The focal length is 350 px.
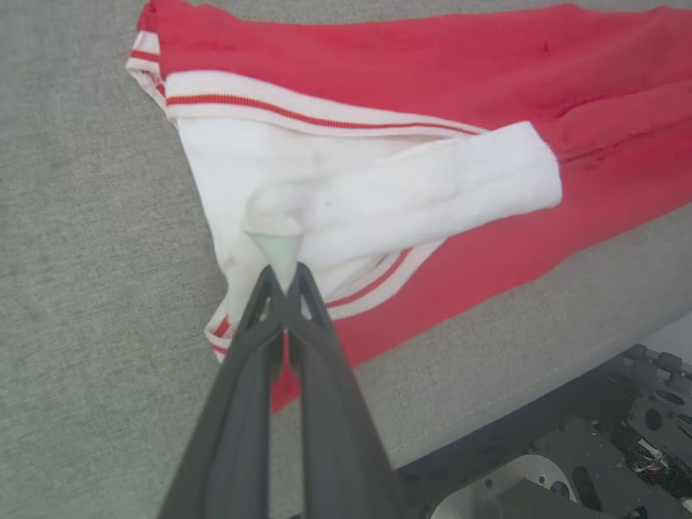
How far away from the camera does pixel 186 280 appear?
0.150 metres

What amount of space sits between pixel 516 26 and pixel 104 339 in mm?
267

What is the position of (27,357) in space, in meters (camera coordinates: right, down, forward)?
(-0.132, 0.041, 0.128)

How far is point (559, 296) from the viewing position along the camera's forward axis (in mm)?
214

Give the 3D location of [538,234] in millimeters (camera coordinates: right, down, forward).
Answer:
(100, -13, 196)

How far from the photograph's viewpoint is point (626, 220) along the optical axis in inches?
8.39

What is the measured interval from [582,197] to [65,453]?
281mm

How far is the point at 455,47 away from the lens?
19.1 centimetres

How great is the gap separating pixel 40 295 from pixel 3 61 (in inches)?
4.60

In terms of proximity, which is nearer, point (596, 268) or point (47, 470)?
point (47, 470)

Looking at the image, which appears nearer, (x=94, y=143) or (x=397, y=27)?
(x=94, y=143)

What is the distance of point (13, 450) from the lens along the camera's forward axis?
125 mm

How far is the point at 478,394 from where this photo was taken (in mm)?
200

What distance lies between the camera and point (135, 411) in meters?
0.141

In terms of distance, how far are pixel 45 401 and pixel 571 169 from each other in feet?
0.915

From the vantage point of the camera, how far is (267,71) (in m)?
0.150

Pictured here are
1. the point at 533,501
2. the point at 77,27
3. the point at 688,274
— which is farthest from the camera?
the point at 533,501
